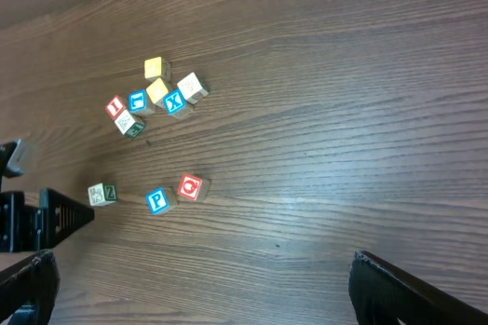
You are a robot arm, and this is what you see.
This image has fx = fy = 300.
> With a tolerance of 4 cm, is the gripper pointed at the cube at 158,69?
No.
> would 63 cm of forward travel leave the gripper short of the block at 162,202
No.
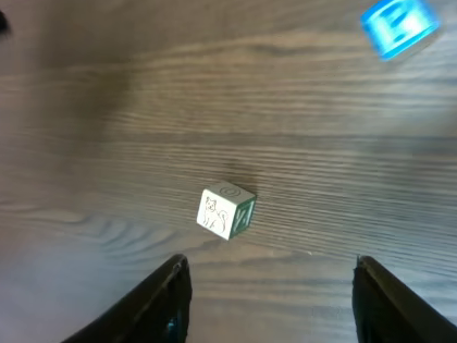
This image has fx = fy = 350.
> would 7 cm of forward travel leave the gripper short of the cube at 225,210
Yes.
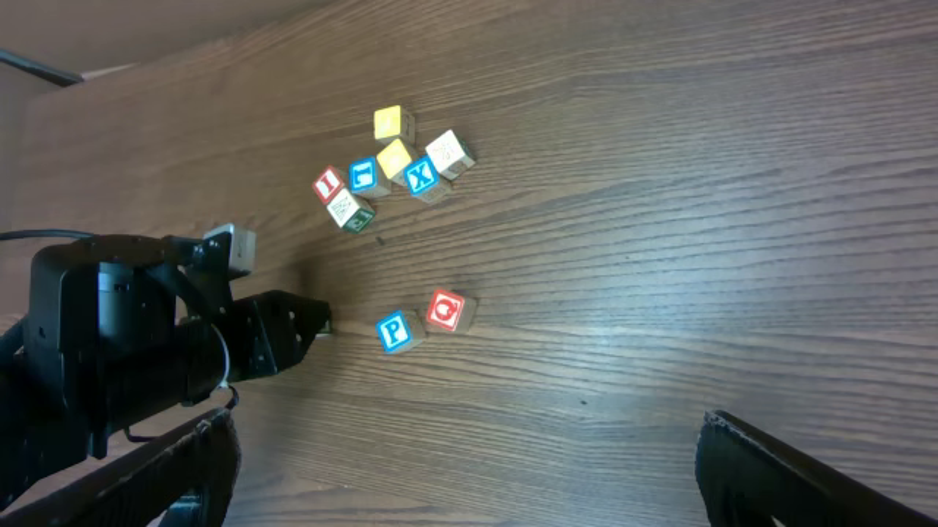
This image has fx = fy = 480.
> would 80 cm of forward travel leave the gripper short of the block at 447,151
No.
